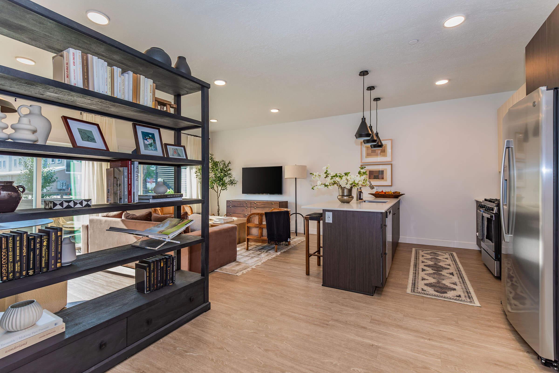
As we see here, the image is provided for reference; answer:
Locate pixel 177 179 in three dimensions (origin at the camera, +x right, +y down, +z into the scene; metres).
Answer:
(-1.03, -0.07, 2.63)

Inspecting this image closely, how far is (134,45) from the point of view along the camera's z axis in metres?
2.75

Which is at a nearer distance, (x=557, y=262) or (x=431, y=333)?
(x=557, y=262)

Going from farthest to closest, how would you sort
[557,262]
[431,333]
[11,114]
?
[11,114], [431,333], [557,262]

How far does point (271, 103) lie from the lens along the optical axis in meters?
4.82

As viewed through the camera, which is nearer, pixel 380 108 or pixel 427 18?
pixel 427 18

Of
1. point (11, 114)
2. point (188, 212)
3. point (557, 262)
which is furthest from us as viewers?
point (188, 212)

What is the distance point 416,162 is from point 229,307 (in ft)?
14.1

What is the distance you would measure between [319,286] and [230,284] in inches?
40.6

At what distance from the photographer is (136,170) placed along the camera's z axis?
200cm

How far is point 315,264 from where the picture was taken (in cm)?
382

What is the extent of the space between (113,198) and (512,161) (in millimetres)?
3024

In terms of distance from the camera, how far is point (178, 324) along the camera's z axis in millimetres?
2129

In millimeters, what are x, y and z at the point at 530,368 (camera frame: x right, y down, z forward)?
(1602, 1161, 1668)

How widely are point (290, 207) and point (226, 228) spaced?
2777 mm

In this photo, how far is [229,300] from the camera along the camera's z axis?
263cm

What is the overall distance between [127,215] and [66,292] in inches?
51.6

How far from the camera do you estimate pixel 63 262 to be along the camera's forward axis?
165 cm

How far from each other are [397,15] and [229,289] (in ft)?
10.3

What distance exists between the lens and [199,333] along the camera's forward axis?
2.05 meters

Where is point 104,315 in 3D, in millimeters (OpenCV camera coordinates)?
(-1140, 838, 1701)

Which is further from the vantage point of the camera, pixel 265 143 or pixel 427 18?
pixel 265 143

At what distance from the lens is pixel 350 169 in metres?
5.61
